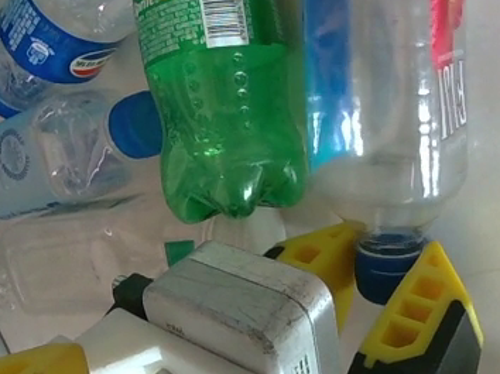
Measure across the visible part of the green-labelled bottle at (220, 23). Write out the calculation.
Actual size ≈ 5.8 cm
Endpoints: (138, 36), (278, 14)
Size in the image = √((278 - 138)² + (36 - 14)²) = 142 px
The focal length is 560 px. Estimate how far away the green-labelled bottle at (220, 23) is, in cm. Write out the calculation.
Depth = focal length × actual size / size in the image = 560 × 5.8 / 142 = 22.9 cm
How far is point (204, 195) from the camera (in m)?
0.224
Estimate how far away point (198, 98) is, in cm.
21.8
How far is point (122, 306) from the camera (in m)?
0.133
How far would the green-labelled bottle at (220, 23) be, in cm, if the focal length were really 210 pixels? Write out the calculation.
Depth = focal length × actual size / size in the image = 210 × 5.8 / 142 = 8.6 cm
